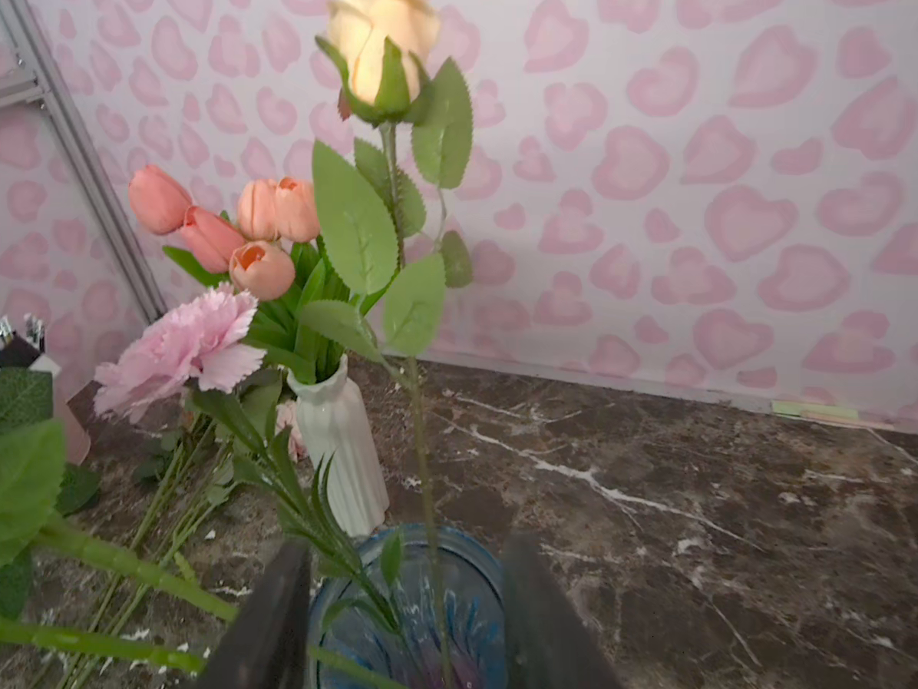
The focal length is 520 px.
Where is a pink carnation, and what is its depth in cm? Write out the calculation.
Location: (179, 351)
Edge pixels: (94, 409), (250, 324)
Apparent size = √((250 − 94)² + (409 − 324)²) = 178 px
Actual size ≈ 6.9 cm
Depth = focal length × actual size ÷ apparent size = 520 × 6.9 ÷ 178 = 20.2 cm
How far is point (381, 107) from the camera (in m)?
0.228
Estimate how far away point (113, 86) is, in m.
0.737
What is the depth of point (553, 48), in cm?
49.3
